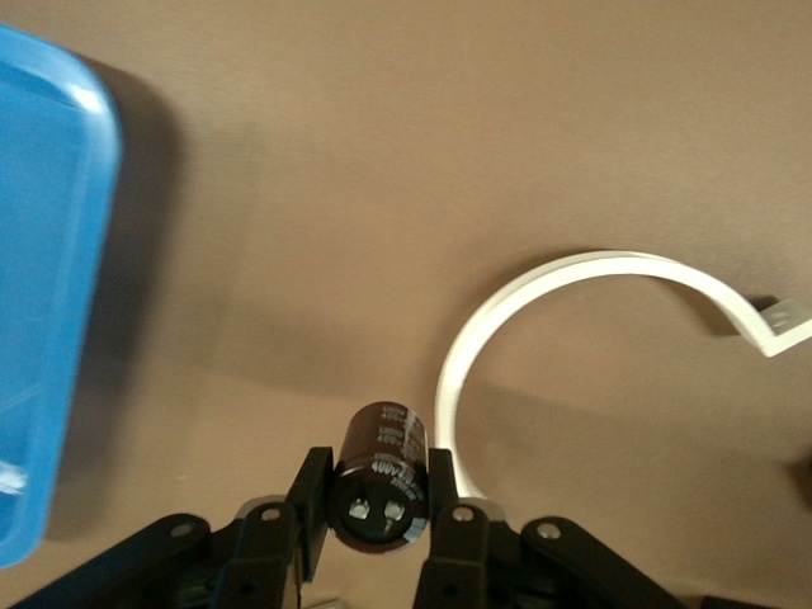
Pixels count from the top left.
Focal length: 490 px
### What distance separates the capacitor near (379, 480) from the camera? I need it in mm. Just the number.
136

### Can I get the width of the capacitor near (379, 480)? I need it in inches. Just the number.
1.0

